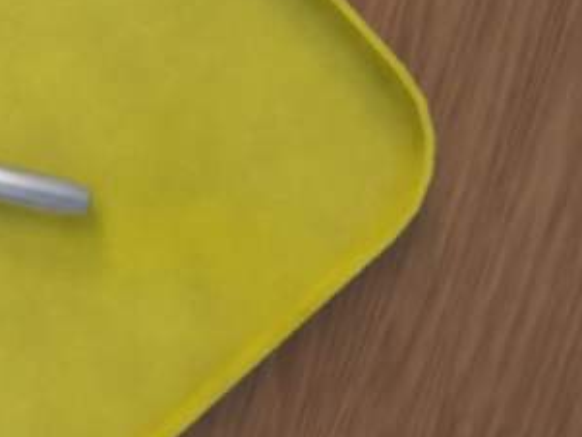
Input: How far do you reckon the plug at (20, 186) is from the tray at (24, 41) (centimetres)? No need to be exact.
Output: 4
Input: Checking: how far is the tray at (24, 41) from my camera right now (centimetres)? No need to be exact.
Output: 23
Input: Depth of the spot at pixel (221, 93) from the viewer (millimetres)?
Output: 236
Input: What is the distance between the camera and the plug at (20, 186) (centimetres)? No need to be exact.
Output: 22
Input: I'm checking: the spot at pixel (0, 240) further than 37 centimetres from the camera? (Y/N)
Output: N
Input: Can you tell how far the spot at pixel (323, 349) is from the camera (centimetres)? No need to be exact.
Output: 25
